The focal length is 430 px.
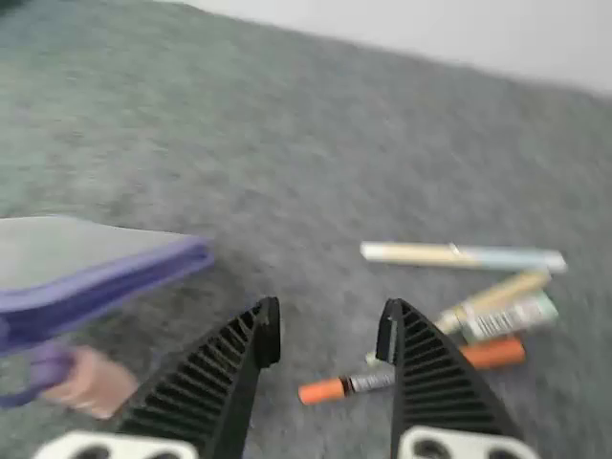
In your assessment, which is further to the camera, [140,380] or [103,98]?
[103,98]

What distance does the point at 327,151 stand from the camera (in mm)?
358

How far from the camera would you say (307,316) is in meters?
0.284

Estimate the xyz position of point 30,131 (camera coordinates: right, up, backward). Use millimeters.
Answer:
(-236, 82, -359)

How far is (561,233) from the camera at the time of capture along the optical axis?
1.054ft

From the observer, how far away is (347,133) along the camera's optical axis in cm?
36.9

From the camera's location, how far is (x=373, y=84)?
0.402 m

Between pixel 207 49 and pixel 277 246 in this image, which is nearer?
pixel 277 246

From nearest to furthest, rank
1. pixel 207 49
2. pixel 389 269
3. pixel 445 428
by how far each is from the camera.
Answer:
pixel 445 428 < pixel 389 269 < pixel 207 49

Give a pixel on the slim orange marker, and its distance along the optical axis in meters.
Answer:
(330, 388), 0.259 meters

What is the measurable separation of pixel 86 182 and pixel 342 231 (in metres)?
0.201

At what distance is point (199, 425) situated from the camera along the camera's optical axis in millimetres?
81

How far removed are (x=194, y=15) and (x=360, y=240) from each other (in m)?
0.308

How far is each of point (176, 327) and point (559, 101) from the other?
38.0cm

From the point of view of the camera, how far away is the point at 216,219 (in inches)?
12.64

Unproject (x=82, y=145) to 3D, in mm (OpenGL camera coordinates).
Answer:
(-189, 69, -353)

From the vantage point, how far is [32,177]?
0.335 m
